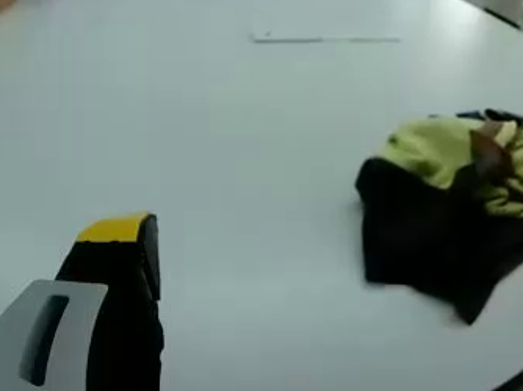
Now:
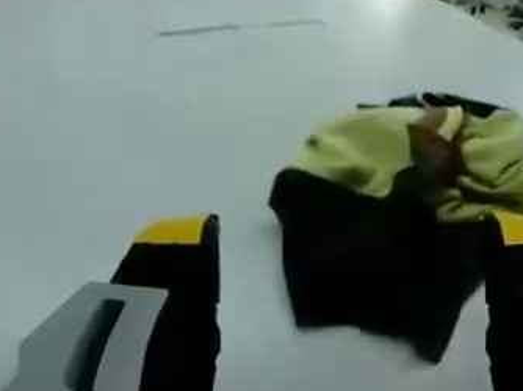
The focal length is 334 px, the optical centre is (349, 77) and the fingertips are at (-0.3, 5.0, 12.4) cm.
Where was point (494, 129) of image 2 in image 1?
out of view
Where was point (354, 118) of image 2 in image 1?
[427, 123]
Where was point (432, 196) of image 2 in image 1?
[481, 192]
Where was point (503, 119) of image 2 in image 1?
out of view
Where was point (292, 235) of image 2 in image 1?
[371, 212]
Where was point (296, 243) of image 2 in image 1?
[374, 218]
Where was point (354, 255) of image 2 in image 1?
[418, 230]
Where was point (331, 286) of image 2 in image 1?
[396, 255]
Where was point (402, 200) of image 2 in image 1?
[458, 193]
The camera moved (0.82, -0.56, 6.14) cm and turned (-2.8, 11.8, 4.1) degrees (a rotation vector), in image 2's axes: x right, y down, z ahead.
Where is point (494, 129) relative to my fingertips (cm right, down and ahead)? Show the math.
Same point in image 1: out of view, so can't triangulate
Estimated depth ~ 27.0 cm
Right of the camera ~ 12.7 cm
Down from the camera ~ 4.5 cm
Offset = (right, down, depth) - fingertips = (12.7, 4.5, 27.0) - (-0.3, 5.0, 12.4) = (13.0, -0.5, 14.6) cm
Is that point where the fingertips would close? no
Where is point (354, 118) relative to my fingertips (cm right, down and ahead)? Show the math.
Same point in image 1: (427, 123)
Lens distortion: too large to triangulate
Estimated depth ~ 25.6 cm
Right of the camera = (x - centre x) * depth / focal length = (354 - 349) * 25.6 / 334 = 0.4 cm
Down from the camera = (y - centre y) * depth / focal length = (118 - 77) * 25.6 / 334 = 3.1 cm
Offset = (right, down, depth) - fingertips = (0.4, 3.1, 25.6) - (-0.3, 5.0, 12.4) = (0.7, -1.9, 13.2) cm
Is that point where the fingertips would close? no
